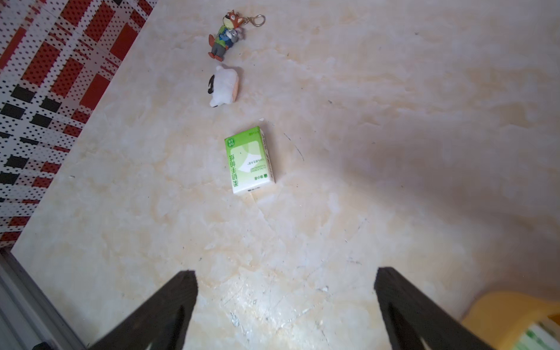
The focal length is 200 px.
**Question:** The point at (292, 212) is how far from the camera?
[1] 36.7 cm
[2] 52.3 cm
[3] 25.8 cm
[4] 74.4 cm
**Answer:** 3

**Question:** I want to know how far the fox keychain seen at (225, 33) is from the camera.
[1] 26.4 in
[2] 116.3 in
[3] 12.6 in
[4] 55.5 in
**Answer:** 3

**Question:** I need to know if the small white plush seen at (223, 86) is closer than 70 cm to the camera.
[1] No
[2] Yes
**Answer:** 2

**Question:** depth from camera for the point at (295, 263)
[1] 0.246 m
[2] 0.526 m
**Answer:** 1

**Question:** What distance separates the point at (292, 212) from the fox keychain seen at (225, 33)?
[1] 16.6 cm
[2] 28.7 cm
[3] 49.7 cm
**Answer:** 2

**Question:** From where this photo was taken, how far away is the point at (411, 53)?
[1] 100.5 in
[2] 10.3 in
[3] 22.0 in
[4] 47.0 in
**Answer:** 2

